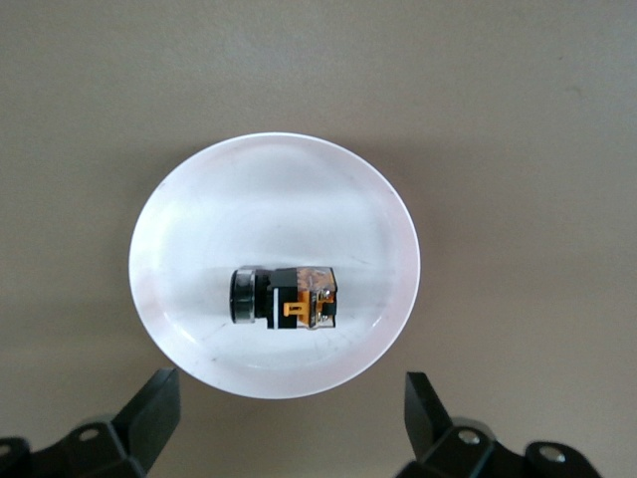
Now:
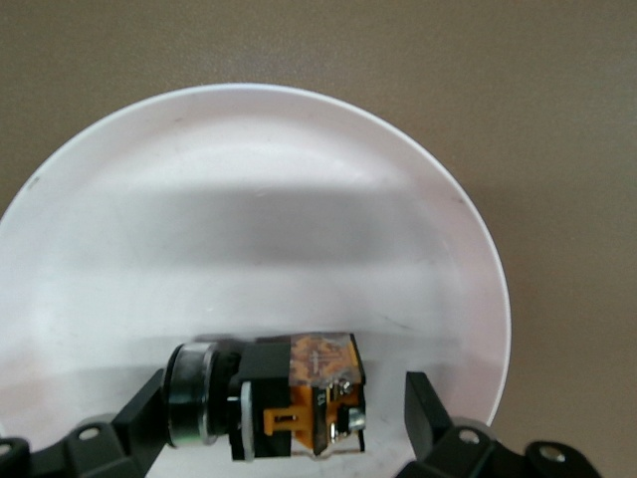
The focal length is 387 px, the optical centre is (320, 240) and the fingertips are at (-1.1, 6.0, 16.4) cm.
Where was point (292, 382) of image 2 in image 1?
[299, 289]
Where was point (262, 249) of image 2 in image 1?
[280, 218]
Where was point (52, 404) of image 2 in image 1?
[162, 305]
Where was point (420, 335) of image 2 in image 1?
[372, 267]
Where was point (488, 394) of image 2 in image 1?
[409, 299]
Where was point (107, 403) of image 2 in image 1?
[191, 304]
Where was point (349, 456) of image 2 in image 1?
[327, 329]
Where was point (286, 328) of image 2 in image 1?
[293, 263]
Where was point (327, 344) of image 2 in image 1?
[317, 272]
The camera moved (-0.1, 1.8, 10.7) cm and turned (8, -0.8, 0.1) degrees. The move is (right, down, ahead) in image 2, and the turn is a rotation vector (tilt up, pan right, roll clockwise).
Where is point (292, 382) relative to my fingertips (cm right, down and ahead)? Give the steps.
In image 1: (299, 289)
Lens distortion: small
With the camera's turn undone = (299, 289) rotated by (-8, 0.8, -0.1) degrees = (304, 345)
Shift in y = 345 - 382 = -37 px
Pixels from centre = 345 - 240 = 105 px
Depth = (focal length × move down - pixels from centre × move ahead) / shift = (387 × 1.8 - 105 × 10.7) / (-37) = (696.6 - 1123.5) / (-37) = -426.9 / (-37) = 11.5 cm
Right of the camera = (x - centre x) × depth / focal length = (292 - 320) × 11.5 / 387 = -0.8 cm
Down from the camera = (y - centre y) × depth / focal length = (382 - 240) × 11.5 / 387 = 4.2 cm
Offset = (right, down, depth) - fingertips = (-0.8, 4.2, 11.5) - (-1.1, 6.0, 16.4) = (0.3, -1.8, -4.9) cm
Between the fingers? no
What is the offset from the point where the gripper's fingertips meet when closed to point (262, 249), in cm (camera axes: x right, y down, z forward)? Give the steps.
In image 1: (280, 218)
Lens distortion: small
With the camera's turn undone = (280, 218) rotated by (-8, 0.8, -0.1) degrees = (285, 272)
Shift in x = 285 - 262 = 23 px
Pixels from centre = 285 - 320 = -35 px
Depth = (focal length × move right - pixels from centre × move ahead) / shift = (387 × (-0.1) - (-35) × 10.7) / 23 = (-38.7 - (-374.5)) / 23 = 335.8 / 23 = 14.6 cm
Right of the camera = (x - centre x) × depth / focal length = (262 - 320) × 14.6 / 387 = -2.2 cm
Down from the camera = (y - centre y) × depth / focal length = (249 - 240) × 14.6 / 387 = 0.3 cm
Offset = (right, down, depth) - fingertips = (-2.2, 0.3, 14.6) - (-1.1, 6.0, 16.4) = (-1.1, -5.7, -1.8) cm
Between the fingers? no
